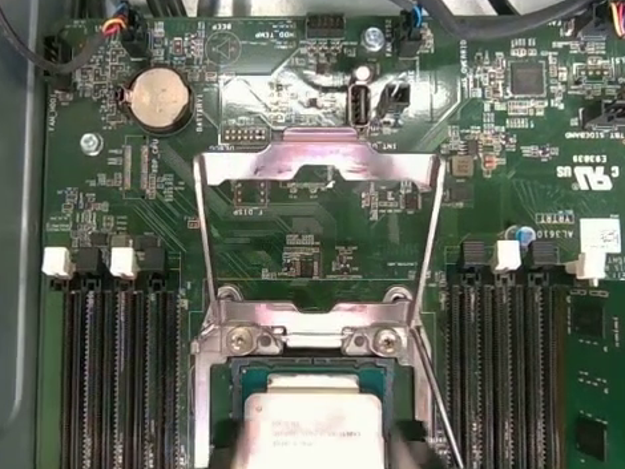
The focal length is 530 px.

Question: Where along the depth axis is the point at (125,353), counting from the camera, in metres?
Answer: 0.168 m.

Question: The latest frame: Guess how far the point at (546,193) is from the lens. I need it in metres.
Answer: 0.177 m.

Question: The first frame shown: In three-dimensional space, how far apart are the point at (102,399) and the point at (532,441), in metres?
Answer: 0.138 m.

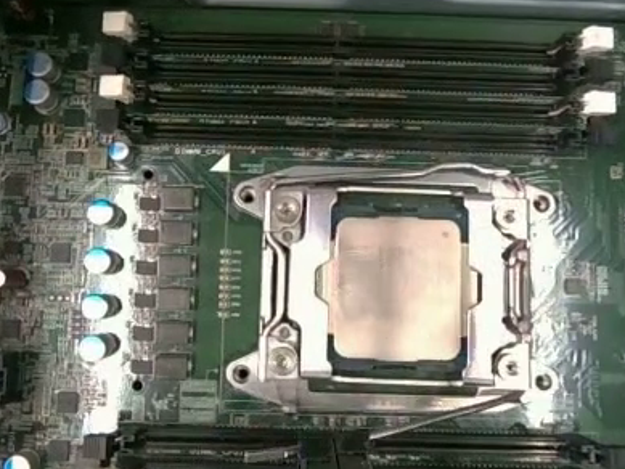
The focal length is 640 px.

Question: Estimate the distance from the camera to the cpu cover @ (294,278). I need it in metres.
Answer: 0.196 m.

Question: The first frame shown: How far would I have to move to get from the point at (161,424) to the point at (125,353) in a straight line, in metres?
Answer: 0.026 m.

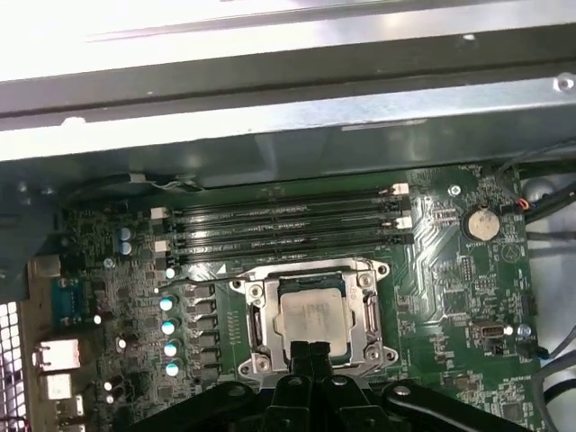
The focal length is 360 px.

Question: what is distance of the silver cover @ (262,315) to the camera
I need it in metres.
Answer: 0.224 m.

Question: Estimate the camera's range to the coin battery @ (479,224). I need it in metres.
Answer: 0.224 m.

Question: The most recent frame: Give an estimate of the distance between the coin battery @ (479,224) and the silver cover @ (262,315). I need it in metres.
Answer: 0.148 m.

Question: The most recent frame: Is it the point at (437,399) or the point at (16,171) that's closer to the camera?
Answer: The point at (437,399).

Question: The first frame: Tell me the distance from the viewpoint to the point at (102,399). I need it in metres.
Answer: 0.167 m.

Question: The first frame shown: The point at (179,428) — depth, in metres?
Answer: 0.168 m.

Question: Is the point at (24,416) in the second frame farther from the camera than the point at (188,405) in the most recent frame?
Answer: Yes.

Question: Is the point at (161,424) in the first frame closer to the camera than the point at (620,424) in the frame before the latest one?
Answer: Yes.

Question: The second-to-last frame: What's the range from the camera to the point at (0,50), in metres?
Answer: 0.203 m.

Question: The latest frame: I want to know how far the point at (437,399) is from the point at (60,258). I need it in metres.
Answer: 0.208 m.

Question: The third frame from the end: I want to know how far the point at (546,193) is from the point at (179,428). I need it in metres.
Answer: 0.142 m.

